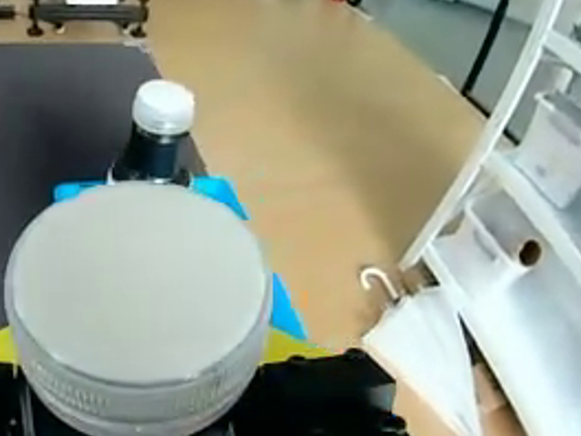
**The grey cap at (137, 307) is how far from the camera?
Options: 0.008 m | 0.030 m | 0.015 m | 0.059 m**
0.059 m

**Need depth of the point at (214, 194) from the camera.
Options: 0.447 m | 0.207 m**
0.447 m

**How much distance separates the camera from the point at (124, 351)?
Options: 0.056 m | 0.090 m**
0.056 m

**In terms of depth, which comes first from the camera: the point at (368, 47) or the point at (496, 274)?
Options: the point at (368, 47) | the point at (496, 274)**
the point at (496, 274)

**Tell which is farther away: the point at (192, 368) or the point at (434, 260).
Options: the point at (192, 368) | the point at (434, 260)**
the point at (434, 260)

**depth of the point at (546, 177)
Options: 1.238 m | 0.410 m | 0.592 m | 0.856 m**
1.238 m

